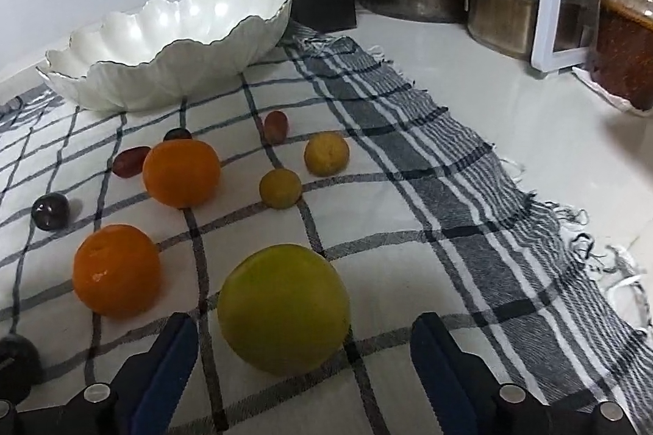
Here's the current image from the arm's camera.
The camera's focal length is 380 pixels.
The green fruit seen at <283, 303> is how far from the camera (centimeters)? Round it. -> 12 cm
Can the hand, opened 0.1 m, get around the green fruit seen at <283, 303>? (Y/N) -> Y
